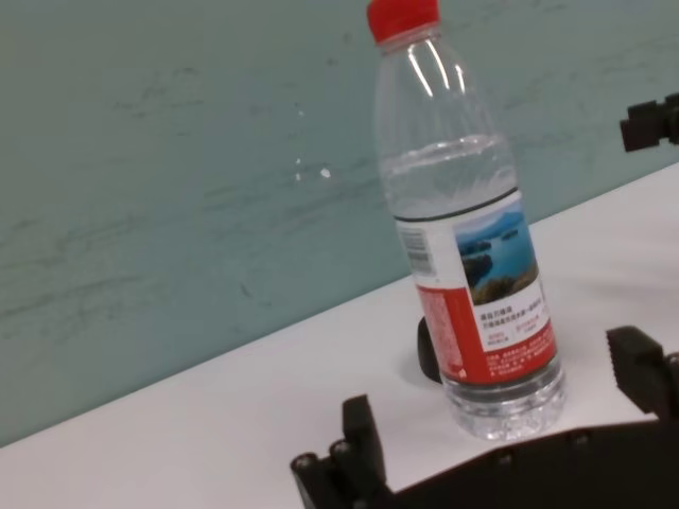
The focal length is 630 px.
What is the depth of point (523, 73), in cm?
65.2
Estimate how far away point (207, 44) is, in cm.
53.2
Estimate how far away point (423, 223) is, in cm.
30.1
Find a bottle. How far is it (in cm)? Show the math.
Pixel: (447, 163)
Opposite edges: (398, 230), (521, 201)
Span in pixels = √((521 − 398)² + (230 − 201)²) = 126 px
True span ≈ 6.0 cm
Depth = focal length × true span ÷ span in pixels = 630 × 6.0 ÷ 126 = 30.0 cm
